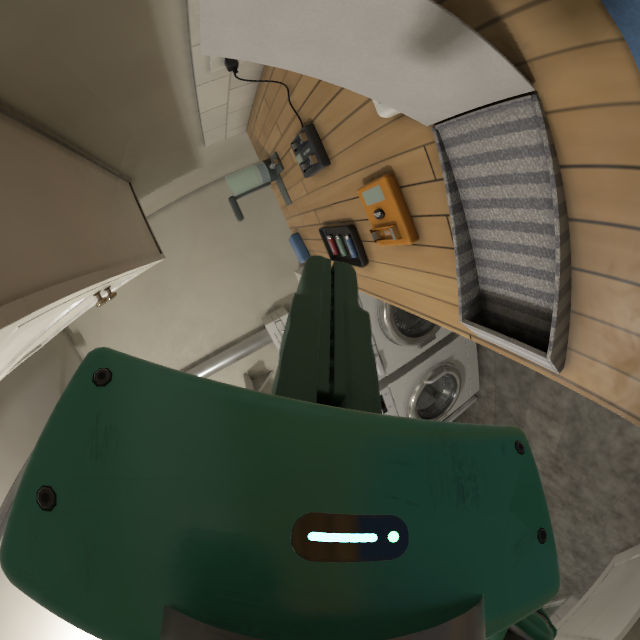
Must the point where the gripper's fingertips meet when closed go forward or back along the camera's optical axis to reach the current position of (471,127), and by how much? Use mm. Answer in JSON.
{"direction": "forward", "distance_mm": 39}

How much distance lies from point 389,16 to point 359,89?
9.7 centimetres

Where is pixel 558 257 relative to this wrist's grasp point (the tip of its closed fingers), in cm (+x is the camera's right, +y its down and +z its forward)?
(17.6, -1.6, 1.0)

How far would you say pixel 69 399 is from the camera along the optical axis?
0.033m

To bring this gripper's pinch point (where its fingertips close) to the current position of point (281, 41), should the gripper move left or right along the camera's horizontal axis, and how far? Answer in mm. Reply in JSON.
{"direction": "left", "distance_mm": 31}

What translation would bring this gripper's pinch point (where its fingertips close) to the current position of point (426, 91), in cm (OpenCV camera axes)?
(8.3, -15.3, 1.8)

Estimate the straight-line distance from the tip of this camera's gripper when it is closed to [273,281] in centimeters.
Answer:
163.5

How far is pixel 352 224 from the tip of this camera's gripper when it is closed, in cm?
39.9

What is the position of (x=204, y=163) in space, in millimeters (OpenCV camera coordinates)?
(-509, -689, 1025)

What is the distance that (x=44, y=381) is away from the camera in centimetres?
96.3

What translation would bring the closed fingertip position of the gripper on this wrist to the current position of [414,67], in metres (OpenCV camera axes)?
(0.065, -0.151, -0.008)

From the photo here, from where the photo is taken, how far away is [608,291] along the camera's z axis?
5.31 inches

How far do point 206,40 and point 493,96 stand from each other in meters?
0.220

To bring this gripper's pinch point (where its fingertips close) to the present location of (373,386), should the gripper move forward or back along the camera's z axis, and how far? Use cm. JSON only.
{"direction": "back", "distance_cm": 7.0}

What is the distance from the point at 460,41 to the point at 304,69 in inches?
4.96

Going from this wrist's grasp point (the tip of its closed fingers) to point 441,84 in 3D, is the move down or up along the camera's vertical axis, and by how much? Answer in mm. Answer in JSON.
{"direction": "up", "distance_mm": 148}

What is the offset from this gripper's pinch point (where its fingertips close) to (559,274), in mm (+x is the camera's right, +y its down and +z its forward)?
(180, -4, 14)

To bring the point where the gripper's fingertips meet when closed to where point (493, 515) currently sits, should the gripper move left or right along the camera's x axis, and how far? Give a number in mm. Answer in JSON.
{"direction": "right", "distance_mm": 31}

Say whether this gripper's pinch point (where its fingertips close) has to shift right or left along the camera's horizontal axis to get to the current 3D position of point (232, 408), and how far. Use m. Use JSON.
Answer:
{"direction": "left", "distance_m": 0.018}

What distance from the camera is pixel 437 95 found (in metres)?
0.161
